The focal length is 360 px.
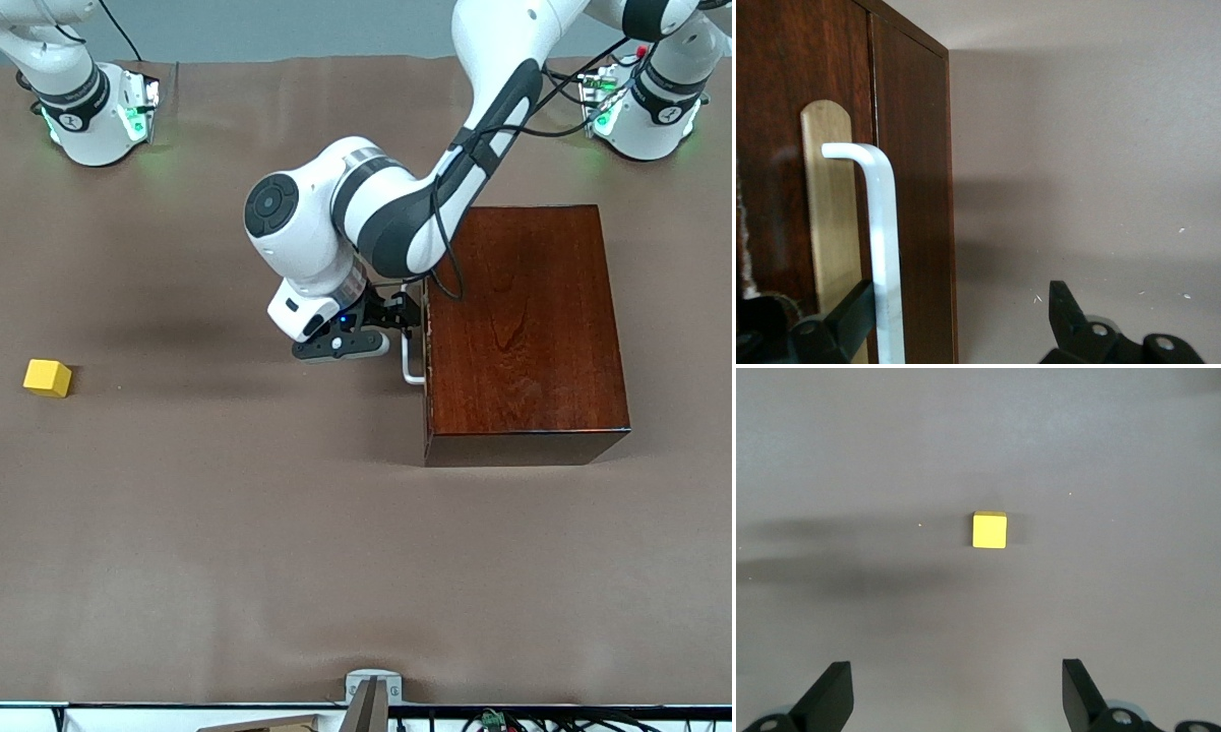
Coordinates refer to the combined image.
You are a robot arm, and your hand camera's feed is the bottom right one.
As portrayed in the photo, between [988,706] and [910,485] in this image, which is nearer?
[910,485]

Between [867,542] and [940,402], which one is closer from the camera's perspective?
[940,402]

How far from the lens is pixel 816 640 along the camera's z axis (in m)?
0.649

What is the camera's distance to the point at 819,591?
62.4 cm

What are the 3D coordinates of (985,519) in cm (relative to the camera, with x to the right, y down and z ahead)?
(1.1, -4.5, 53.1)

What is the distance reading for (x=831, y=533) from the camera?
0.595 metres

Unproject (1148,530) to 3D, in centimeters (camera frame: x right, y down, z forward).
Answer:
(27.4, -3.1, 57.0)

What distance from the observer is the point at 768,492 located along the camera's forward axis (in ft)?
1.909

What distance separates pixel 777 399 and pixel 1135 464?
1.852 feet

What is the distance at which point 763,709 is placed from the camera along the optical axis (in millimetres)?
693

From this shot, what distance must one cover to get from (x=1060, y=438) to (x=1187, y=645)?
41.7cm

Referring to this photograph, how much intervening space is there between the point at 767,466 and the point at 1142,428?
59.4 cm

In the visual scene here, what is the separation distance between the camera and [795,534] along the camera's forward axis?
0.599 m

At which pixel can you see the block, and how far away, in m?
(988, 530), 0.534 m

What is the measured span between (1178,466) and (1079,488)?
0.156 metres

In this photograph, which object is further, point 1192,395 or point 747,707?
point 747,707

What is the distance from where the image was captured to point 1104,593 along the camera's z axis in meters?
0.601

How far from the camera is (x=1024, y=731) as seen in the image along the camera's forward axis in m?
0.679
